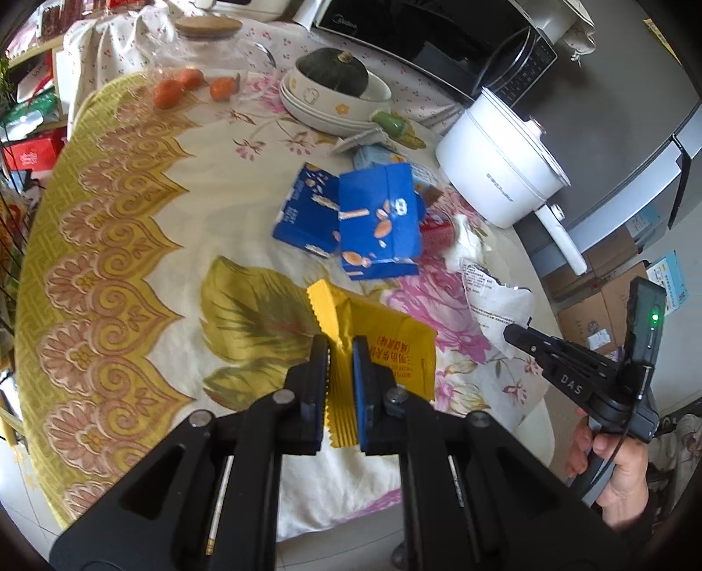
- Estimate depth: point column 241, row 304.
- Approx. 0.195m
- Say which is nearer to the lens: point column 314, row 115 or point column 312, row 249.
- Point column 312, row 249
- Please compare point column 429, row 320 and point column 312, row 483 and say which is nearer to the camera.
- Point column 312, row 483
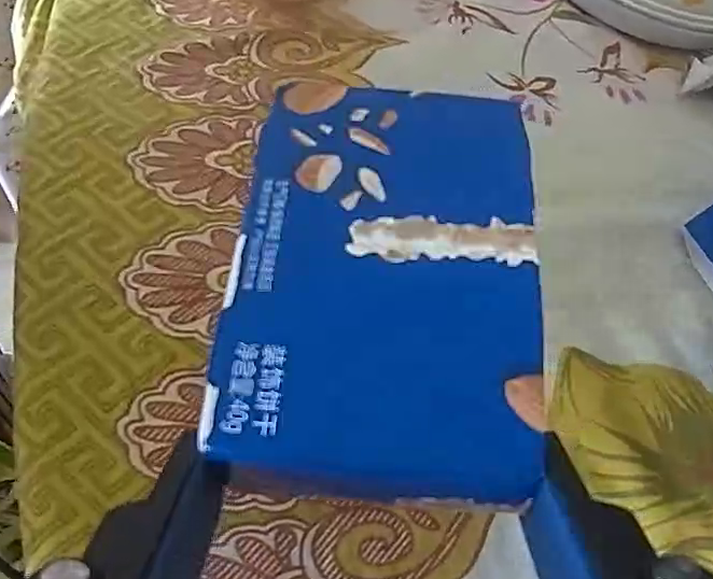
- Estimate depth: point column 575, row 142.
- Approx. 0.312m
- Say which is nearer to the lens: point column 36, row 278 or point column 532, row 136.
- Point column 36, row 278
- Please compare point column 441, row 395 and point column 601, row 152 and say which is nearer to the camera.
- Point column 441, row 395
